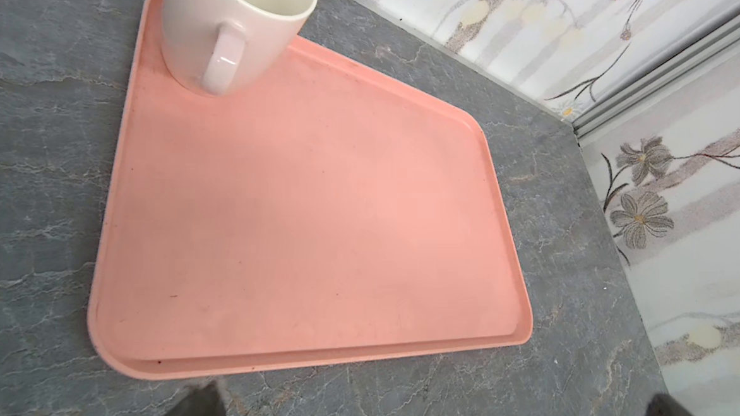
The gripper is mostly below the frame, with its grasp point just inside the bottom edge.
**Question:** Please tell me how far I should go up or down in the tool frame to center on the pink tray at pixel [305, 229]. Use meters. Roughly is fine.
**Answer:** down by 0.10 m

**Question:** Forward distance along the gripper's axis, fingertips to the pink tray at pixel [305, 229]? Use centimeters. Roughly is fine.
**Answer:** about 21 cm

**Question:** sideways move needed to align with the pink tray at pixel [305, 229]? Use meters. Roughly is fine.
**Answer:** left by 0.09 m

